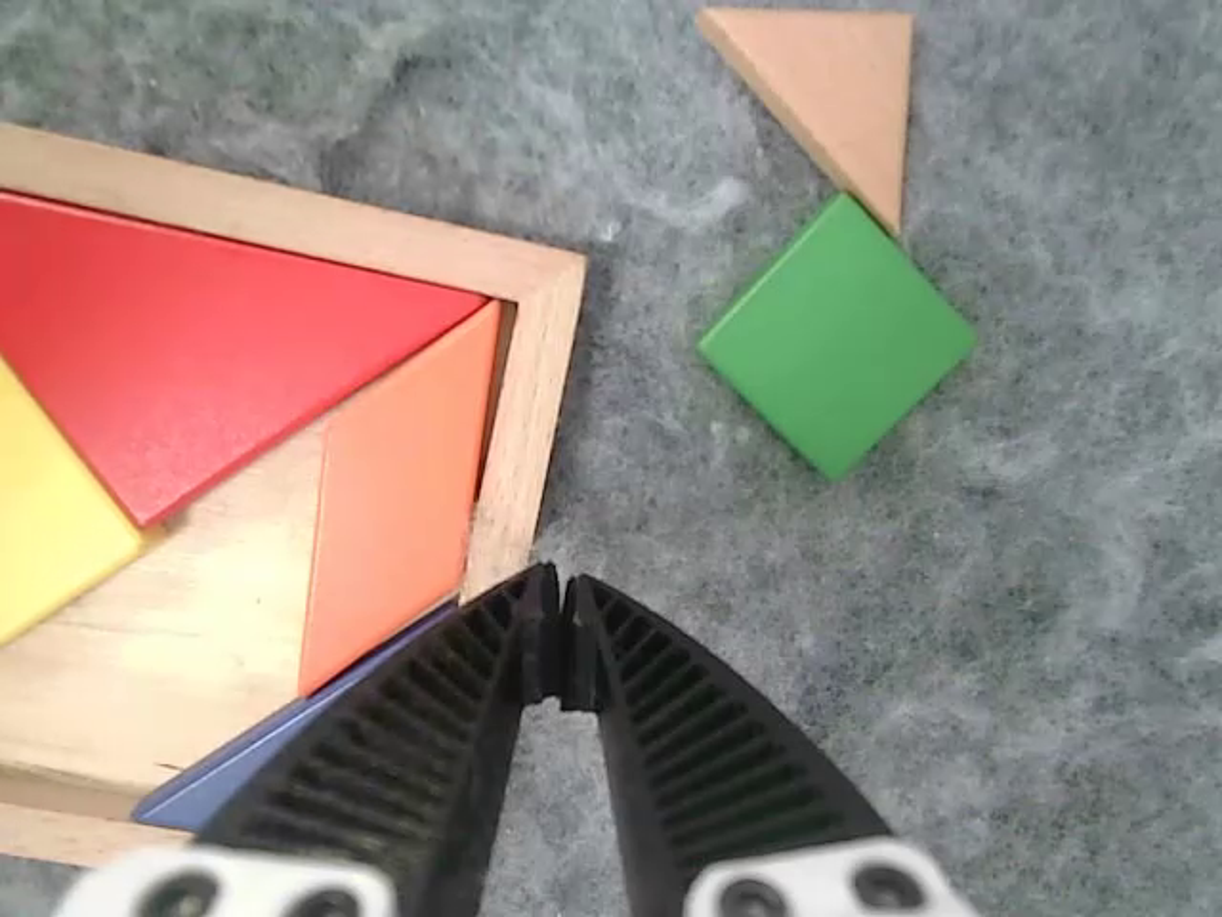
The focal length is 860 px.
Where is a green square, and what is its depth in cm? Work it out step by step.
Position in the image: (842, 335)
Opposite edges: (762, 415), (912, 265)
Span in the image = sqrt((912 - 762)^2 + (415 - 265)^2) = 212 px
True span: about 3.6 cm
Depth = focal length * true span / span in the image = 860 * 3.6 / 212 = 14.6 cm
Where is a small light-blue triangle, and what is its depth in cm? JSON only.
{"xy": [193, 797], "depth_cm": 15.5}
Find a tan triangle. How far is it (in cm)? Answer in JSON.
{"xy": [829, 71], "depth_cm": 14.2}
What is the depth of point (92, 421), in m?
0.141
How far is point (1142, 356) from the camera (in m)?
0.161
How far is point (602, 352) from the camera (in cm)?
15.5
